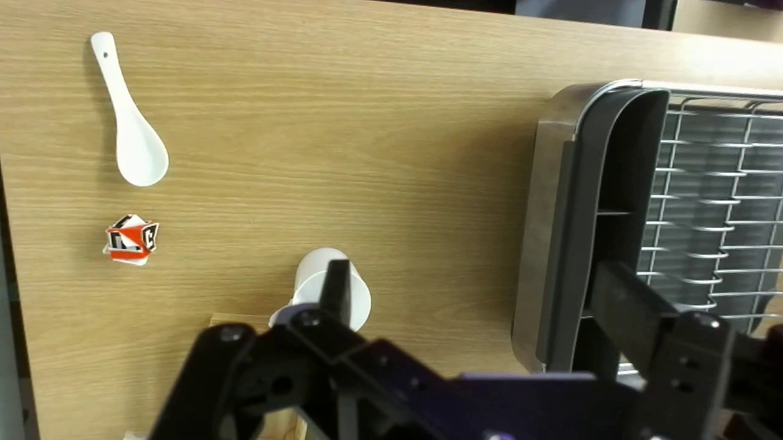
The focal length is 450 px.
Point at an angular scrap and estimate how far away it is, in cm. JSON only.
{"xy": [131, 240], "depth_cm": 41.4}
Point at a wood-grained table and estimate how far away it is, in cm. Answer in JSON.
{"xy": [367, 153], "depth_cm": 46.9}
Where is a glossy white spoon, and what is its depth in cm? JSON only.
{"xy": [142, 150], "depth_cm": 42.0}
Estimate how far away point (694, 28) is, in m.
0.734
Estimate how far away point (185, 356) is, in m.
0.484
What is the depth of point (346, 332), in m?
0.110
